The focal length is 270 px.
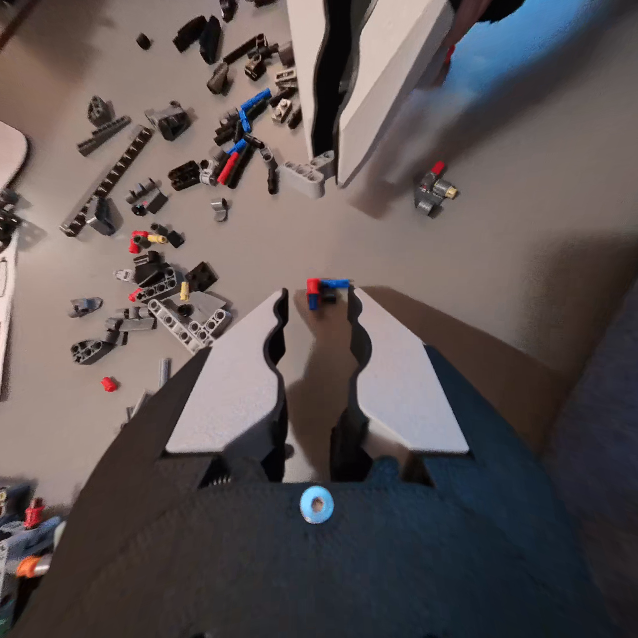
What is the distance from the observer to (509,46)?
0.533ft

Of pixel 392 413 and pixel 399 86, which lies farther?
pixel 399 86

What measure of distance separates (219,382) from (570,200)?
0.189 meters

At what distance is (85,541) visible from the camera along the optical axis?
4.8 cm

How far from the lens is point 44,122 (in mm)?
243

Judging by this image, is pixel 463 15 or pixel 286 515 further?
pixel 463 15

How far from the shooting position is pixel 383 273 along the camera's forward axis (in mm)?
153

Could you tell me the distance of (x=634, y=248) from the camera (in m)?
0.129

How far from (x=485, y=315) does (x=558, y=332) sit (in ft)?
0.105

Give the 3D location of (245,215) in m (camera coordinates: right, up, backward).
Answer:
(-0.049, 0.070, -0.180)

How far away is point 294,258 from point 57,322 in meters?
0.181

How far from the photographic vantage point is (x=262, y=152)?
0.581 feet

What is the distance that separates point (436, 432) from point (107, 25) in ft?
1.390

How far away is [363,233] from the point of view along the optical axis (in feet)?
0.524

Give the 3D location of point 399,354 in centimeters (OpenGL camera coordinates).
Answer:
(2.7, -1.2, -9.0)

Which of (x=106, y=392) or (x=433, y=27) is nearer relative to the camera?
(x=433, y=27)

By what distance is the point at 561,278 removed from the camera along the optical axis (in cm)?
13.3

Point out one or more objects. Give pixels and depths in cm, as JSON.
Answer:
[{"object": "grey beam", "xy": [305, 174], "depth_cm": 11.3}]
